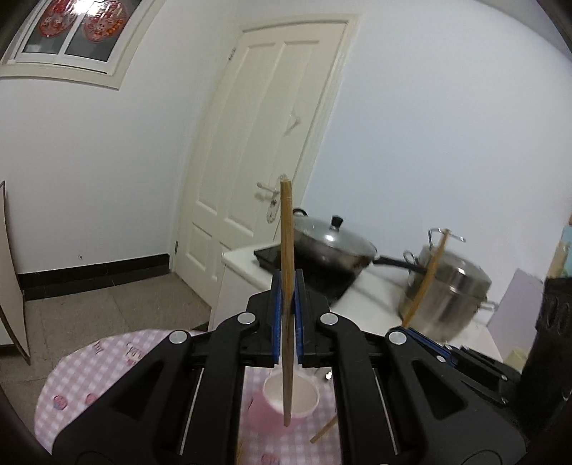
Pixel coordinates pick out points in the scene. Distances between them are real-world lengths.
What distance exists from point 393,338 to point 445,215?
87.7 centimetres

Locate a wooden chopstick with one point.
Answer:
[286,233]

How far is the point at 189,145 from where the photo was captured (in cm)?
143.1

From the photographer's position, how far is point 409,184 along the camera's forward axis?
31.04 inches

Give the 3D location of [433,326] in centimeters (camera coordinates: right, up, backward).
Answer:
(40.0, -29.0, -46.4)

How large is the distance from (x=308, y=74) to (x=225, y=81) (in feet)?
2.102

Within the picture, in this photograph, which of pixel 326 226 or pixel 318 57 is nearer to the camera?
pixel 326 226

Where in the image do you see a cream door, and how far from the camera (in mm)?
[271,143], 1104 mm

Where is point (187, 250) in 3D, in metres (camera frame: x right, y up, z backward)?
(-0.747, -0.215, -1.516)

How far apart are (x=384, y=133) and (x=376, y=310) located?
0.692 meters

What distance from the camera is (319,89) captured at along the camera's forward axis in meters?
0.951

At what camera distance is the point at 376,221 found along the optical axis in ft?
2.839

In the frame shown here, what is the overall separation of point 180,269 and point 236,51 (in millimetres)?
1719

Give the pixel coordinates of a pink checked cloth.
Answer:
(89, 372)

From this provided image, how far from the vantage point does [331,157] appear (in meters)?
0.951

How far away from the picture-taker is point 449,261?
18.70 inches

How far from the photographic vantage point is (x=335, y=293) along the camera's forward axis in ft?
1.789

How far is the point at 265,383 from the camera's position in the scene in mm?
229

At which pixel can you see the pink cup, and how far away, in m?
(304, 395), 0.239 m

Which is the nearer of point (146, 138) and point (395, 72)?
point (395, 72)

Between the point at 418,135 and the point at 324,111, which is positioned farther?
the point at 324,111
